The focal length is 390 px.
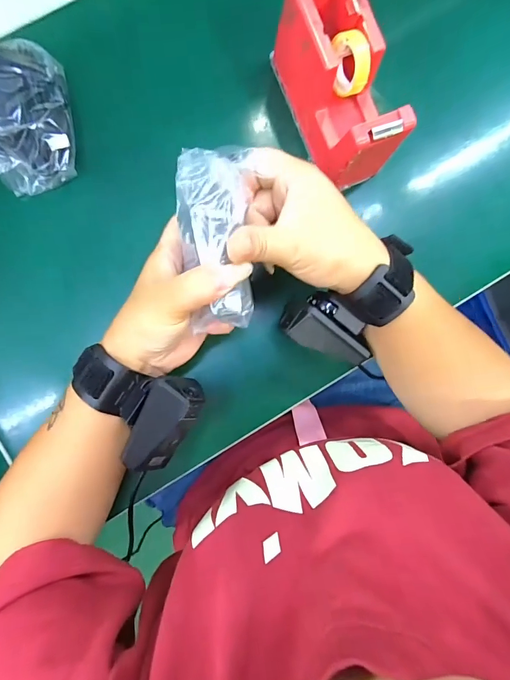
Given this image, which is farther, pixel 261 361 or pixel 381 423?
pixel 381 423

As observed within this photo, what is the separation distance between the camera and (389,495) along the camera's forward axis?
0.813ft

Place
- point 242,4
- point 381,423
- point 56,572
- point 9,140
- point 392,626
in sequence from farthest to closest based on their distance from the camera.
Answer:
point 381,423
point 242,4
point 9,140
point 56,572
point 392,626

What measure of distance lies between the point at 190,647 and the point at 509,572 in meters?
0.155

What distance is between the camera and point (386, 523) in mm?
232

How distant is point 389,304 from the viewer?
0.830ft

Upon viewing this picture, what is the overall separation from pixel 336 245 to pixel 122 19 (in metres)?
0.282

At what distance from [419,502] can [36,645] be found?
0.223m

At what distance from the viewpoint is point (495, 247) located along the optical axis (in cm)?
86.6

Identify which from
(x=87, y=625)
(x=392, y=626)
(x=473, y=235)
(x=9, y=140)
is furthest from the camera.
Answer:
(x=473, y=235)

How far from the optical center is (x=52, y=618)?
0.210m

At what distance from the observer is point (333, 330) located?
0.915ft

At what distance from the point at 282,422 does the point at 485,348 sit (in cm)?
21.6

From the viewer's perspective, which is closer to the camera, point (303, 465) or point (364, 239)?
point (364, 239)

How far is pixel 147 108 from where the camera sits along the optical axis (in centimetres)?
35.3

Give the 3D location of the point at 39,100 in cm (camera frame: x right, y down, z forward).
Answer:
(-16.6, -18.4, 29.0)

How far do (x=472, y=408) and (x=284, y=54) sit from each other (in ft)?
1.031

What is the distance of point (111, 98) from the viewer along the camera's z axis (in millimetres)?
337

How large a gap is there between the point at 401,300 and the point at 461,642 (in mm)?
175

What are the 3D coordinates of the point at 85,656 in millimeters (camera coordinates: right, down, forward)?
(-84, 157, 189)

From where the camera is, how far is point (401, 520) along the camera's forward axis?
0.230 meters

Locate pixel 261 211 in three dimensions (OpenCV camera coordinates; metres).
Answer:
(0.004, -0.083, 0.251)

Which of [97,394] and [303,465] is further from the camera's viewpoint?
[303,465]
